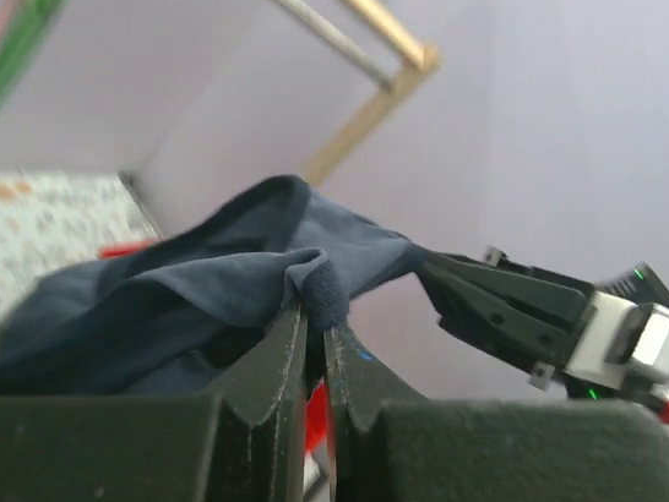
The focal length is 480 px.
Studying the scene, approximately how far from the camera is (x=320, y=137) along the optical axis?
0.86 metres

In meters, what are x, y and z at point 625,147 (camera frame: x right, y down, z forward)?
(0.412, -0.146, 0.687)

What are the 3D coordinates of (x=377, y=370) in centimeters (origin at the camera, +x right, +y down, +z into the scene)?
(0.9, 2.4, 9.8)

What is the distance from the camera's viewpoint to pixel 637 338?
0.28m

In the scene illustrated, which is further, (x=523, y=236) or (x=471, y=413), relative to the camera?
(x=523, y=236)

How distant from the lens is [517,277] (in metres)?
0.33

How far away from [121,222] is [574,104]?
80.0 cm

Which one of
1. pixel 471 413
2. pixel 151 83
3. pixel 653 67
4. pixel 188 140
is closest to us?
pixel 471 413

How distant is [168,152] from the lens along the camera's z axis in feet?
3.27

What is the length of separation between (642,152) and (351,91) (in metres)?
0.45

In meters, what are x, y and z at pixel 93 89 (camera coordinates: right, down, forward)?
(-0.398, -0.266, 0.779)

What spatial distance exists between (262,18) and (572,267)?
0.68 meters

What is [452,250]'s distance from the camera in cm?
79.7

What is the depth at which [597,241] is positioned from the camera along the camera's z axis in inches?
28.22

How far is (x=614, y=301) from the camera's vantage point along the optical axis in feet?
1.03

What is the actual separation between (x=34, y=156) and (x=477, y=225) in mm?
757

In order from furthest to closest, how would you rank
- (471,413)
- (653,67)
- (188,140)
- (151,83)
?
(188,140)
(151,83)
(653,67)
(471,413)

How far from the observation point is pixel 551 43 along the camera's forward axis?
2.314 ft

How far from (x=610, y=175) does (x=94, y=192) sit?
0.88m

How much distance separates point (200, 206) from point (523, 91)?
24.93 inches

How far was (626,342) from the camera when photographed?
291 millimetres

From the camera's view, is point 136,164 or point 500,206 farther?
point 136,164
